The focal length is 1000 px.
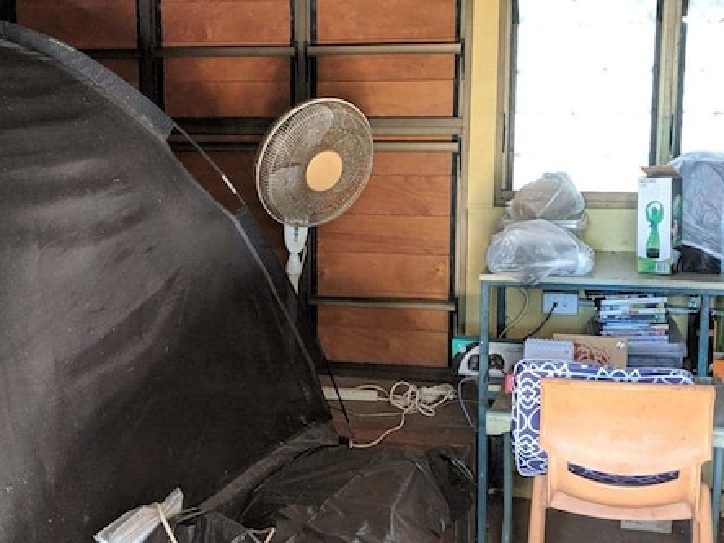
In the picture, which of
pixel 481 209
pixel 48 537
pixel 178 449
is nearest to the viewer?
pixel 48 537

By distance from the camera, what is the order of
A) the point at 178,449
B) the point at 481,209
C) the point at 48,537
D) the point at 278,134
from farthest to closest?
1. the point at 481,209
2. the point at 278,134
3. the point at 178,449
4. the point at 48,537

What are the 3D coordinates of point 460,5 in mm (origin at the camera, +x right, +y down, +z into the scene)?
(338, -915, 3501)

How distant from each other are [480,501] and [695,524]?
75cm

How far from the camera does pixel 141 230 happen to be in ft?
7.69

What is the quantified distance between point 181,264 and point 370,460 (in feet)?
2.52

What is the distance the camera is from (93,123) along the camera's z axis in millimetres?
2287

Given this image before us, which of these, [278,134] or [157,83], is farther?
[157,83]

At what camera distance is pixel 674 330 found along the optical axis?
340 cm

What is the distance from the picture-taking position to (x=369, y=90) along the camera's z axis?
362 cm

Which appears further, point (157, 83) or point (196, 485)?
point (157, 83)

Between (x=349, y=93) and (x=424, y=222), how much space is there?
538 mm

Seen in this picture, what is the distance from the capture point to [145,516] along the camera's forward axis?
2062mm

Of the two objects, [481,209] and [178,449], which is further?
[481,209]

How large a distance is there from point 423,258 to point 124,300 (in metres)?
1.61

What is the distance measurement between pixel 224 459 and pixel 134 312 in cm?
49

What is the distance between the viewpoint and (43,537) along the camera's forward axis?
1.86m

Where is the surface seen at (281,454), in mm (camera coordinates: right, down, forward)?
(-225, 509, 2776)

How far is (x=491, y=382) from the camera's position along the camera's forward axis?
3326 millimetres

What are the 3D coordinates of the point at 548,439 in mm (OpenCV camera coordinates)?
(439, 396, 2372)

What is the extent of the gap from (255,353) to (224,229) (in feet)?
1.19

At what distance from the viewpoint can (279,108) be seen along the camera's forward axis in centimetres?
373

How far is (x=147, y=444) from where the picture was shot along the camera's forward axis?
2226 millimetres
